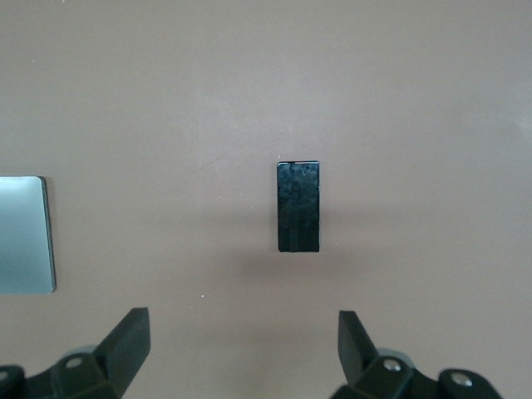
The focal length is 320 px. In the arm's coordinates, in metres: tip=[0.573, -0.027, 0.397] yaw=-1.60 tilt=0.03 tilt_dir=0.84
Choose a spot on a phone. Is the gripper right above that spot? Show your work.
Phone: at (298, 205)
Spot straight below the gripper: (265, 213)
Gap right in the picture ≈ 0.059 m
Gap up in the picture ≈ 0.013 m
Picture right, in the arm's axes = (cos(yaw), sin(yaw)) = (cos(-1.60), sin(-1.60)) = (-0.029, -1.000)
Picture up, in the arm's axes = (-sin(yaw), cos(yaw)) = (1.000, -0.029)
Move = gap right × picture right + gap up × picture up = 0.059 × (-0.029, -1.000) + 0.013 × (1.000, -0.029) = (0.011, -0.059) m
New position = tip + move = (0.573, -0.027) + (0.011, -0.059) = (0.584, -0.086) m
Distance to move = √(0.011² + (-0.059)²) = 0.060 m
Lined up (within 0.02 m)? 0.060 ≥ 0.02, so no
